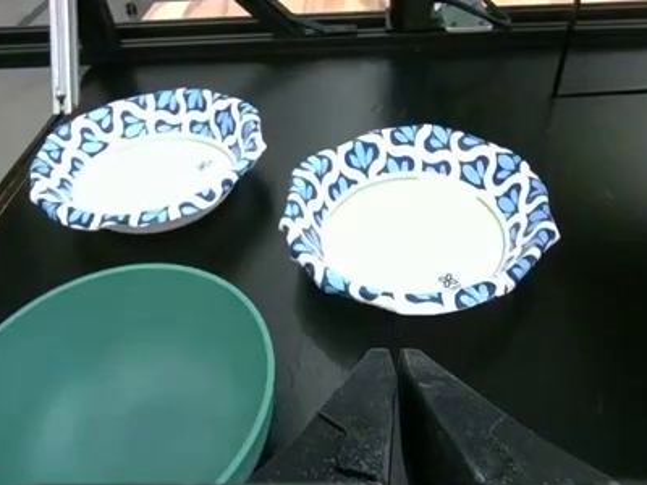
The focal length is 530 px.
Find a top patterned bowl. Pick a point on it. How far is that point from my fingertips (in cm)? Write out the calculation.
Where the fingertips would meet: at (407, 380), depth ~ 10.9 cm
Top patterned bowl: at (139, 164), depth ~ 45.8 cm
Ahead = object depth - fingertip depth = 45.8 - 10.9 = 34.9 cm
Right of the fingertips ~ -19.9 cm
Down from the fingertips ~ -13.0 cm
Straight-line distance = sqrt(ahead**2 + right**2 + down**2) = sqrt(34.9**2 + (-19.9)**2 + (-13.0)**2) = 42.2 cm
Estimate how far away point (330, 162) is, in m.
0.387
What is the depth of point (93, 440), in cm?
27.8
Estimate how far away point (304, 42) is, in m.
0.605
